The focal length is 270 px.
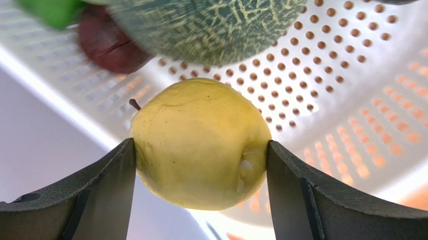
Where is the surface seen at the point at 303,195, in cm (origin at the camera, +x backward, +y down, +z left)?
(-9.5, 2.6, -3.1)

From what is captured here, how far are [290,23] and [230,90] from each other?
0.159 feet

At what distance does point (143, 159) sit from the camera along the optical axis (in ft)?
0.441

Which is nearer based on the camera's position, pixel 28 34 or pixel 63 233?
pixel 63 233

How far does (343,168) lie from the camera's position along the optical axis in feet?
0.638

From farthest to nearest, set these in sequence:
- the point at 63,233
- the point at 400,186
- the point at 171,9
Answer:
the point at 400,186 > the point at 171,9 > the point at 63,233

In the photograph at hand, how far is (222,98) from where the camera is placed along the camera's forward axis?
133 mm

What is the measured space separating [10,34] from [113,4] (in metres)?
0.114

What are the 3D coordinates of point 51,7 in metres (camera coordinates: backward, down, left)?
(-0.190, -0.081, 0.117)

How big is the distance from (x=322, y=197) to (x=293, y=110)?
0.168 m

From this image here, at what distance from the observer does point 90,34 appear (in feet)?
0.613

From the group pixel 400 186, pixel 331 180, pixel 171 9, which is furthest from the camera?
pixel 400 186

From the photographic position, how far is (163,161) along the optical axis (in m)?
0.128

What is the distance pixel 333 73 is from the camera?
22.2 cm

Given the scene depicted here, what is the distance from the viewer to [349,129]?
0.695 feet

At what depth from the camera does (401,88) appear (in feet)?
0.629

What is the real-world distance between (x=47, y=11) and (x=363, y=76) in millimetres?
246

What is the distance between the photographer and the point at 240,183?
0.130m

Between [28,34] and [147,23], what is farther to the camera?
[28,34]

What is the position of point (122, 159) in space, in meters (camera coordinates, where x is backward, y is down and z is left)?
(-0.117, 0.017, 0.039)

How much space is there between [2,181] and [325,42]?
27.4 centimetres

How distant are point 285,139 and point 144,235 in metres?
0.168
